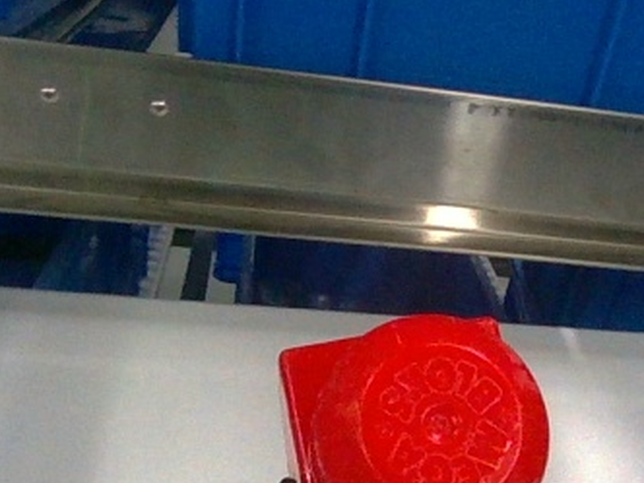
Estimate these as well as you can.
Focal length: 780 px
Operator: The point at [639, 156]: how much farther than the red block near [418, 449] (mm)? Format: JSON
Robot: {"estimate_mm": 371}
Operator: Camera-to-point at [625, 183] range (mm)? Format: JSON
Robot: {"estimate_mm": 469}
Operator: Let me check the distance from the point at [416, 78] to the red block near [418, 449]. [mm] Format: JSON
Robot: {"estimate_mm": 376}
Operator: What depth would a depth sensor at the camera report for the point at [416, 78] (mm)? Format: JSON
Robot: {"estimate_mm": 445}
